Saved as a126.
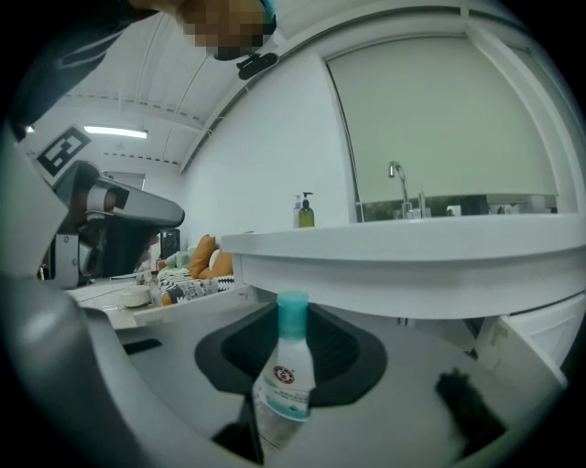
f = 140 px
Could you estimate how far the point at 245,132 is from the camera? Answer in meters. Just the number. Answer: 1.20
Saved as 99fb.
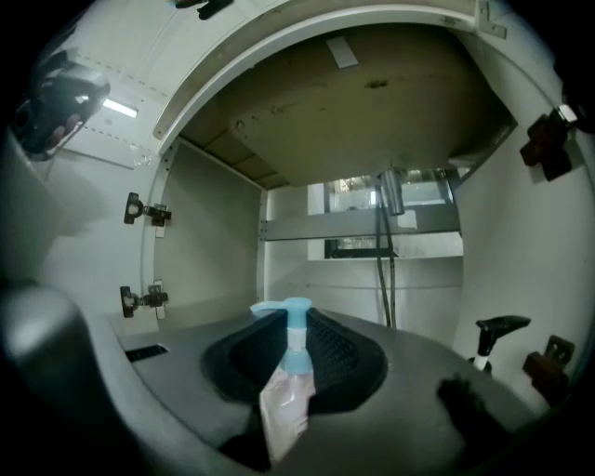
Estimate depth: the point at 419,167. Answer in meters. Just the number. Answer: 0.24
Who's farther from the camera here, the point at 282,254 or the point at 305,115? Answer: point at 282,254
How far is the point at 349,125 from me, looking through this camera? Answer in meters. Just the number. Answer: 0.18
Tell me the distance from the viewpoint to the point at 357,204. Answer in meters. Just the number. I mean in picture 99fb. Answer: 0.78
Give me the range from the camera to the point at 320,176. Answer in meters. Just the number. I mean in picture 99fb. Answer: 0.34
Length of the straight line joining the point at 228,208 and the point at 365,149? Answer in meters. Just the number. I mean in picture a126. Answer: 1.33
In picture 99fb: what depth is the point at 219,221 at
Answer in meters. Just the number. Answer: 0.40
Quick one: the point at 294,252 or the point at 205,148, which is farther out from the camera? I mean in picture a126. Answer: point at 205,148
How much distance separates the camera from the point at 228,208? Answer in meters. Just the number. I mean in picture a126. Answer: 1.35
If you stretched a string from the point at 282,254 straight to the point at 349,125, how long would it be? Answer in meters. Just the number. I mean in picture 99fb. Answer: 0.49
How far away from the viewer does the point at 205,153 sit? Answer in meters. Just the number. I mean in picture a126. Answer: 1.98
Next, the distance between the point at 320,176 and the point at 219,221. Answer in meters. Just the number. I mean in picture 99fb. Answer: 0.32
